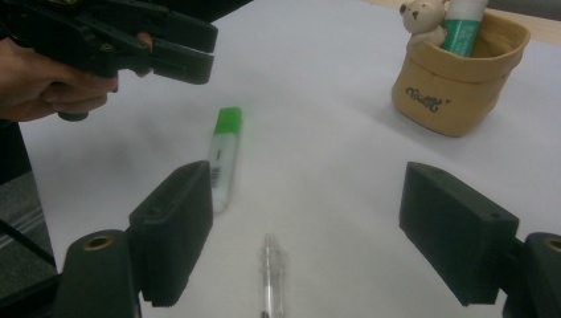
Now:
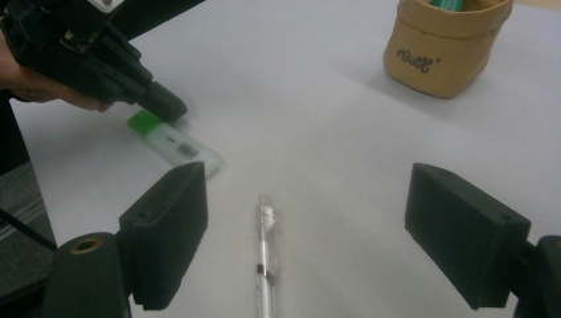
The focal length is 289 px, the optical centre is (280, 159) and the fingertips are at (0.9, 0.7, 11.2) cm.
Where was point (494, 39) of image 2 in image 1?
[503, 83]
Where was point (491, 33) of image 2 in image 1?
[501, 78]
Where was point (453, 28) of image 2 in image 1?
[463, 73]
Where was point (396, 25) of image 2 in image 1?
[405, 64]
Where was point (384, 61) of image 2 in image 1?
[392, 95]
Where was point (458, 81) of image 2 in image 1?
[467, 122]
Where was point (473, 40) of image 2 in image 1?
[483, 85]
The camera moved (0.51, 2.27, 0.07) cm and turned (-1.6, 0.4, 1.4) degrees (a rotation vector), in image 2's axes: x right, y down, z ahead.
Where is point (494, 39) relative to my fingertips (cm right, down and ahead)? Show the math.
Same point in image 1: (503, 83)
Lens distortion: small
With the camera's turn undone = (503, 83) rotated by (1.6, -0.4, -1.4) degrees = (500, 69)
Parallax in y = 69 - 39 = 30 px
Pixels from centre = 69 - 159 = -90 px
Depth = (focal length * move down - pixels from centre * move ahead) / parallax = (289 * 2.27 - (-90) * 0.07) / 30 = (656.03 - (-6.3)) / 30 = 662.33 / 30 = 22.1 cm
Right of the camera: about 16.6 cm
Down from the camera: about -9.3 cm
Offset = (right, down, depth) - fingertips = (16.6, -9.3, 22.1) - (0.9, 0.7, 11.2) = (15.7, -10.0, 10.9) cm
Between the fingers? no
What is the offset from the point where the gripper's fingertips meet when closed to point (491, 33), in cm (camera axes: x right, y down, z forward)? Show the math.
Same point in image 1: (501, 78)
Lens distortion: small
With the camera's turn undone = (501, 78) rotated by (1.6, -0.4, -1.4) degrees = (498, 64)
Parallax in y = 64 - 33 = 31 px
Pixels from centre = 64 - 159 = -95 px
Depth = (focal length * move down - pixels from centre * move ahead) / parallax = (289 * 2.27 - (-95) * 0.07) / 31 = (656.03 - (-6.65)) / 31 = 662.68 / 31 = 21.4 cm
Right of the camera: about 15.9 cm
Down from the camera: about -9.4 cm
Offset = (right, down, depth) - fingertips = (15.9, -9.4, 21.4) - (0.9, 0.7, 11.2) = (15.0, -10.1, 10.2) cm
Between the fingers? no
